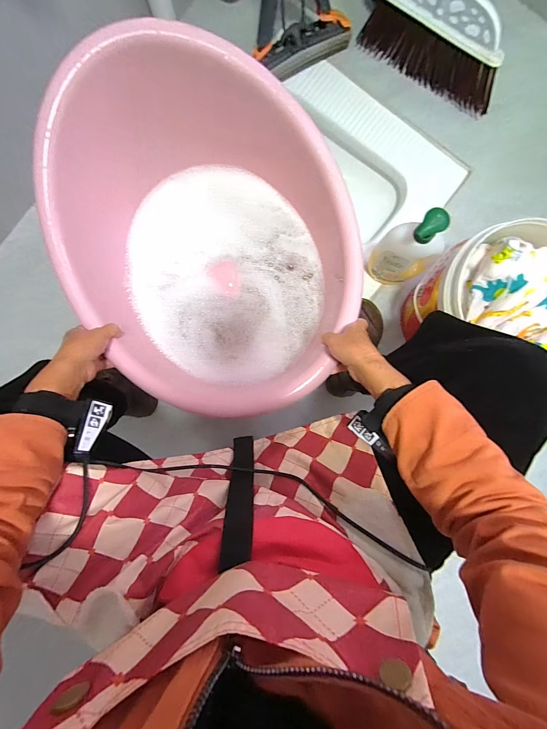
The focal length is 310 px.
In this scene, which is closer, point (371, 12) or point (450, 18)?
point (450, 18)

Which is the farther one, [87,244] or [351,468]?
[87,244]

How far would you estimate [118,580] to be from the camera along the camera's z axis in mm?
305

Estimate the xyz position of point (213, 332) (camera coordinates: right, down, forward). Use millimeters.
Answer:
(-120, -64, 628)

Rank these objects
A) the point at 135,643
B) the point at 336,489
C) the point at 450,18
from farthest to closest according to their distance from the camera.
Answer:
the point at 450,18, the point at 336,489, the point at 135,643

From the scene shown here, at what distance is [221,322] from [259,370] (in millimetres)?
124

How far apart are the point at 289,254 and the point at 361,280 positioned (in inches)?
8.07

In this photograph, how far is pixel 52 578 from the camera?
32.1 cm

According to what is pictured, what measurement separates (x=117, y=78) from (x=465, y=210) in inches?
30.36

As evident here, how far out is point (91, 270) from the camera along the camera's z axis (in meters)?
0.498

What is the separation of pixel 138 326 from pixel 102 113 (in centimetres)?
32.3

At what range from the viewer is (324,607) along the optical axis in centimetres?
20.1

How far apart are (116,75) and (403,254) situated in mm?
536

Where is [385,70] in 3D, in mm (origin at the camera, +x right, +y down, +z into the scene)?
(292, -766, 812)

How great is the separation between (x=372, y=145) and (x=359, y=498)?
0.854m

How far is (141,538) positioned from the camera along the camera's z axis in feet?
1.129

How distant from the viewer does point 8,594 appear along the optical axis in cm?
24.6

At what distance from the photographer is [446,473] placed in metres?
0.294

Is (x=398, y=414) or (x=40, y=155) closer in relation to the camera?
(x=398, y=414)

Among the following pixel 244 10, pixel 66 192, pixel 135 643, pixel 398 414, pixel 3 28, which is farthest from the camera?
pixel 244 10

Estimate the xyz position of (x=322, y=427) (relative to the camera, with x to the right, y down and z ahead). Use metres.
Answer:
(0.075, 0.097, 0.478)

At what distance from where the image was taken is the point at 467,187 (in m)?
0.786

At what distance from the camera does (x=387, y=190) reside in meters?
0.831
